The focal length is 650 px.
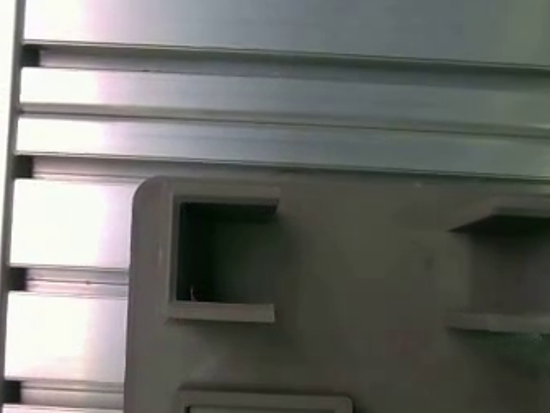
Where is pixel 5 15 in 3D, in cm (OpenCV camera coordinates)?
(-9.7, -6.8, 23.3)

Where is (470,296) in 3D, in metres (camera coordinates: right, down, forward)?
(0.067, 0.031, 0.223)

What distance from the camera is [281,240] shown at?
22.1cm

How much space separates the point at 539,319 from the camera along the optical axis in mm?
185

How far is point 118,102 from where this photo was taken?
0.762 ft

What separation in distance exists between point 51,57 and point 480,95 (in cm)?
15.5

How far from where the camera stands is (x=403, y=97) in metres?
0.240

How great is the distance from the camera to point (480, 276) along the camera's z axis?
0.224m

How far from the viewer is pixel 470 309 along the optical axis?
22.2cm

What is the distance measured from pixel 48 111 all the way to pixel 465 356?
0.170 metres

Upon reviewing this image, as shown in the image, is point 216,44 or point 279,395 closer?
point 279,395

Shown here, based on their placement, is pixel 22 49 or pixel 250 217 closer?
pixel 250 217

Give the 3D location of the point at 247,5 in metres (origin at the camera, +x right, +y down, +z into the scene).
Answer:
(-0.010, -0.071, 0.240)

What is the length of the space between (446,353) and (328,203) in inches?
2.56

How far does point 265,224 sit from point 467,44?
9.8 centimetres

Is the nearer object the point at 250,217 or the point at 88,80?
the point at 250,217

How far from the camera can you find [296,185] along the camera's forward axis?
0.738 feet

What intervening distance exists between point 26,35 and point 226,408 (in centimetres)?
14.9

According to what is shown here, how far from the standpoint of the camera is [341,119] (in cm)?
23.7

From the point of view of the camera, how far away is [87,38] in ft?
0.769

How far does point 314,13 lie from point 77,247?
0.118m
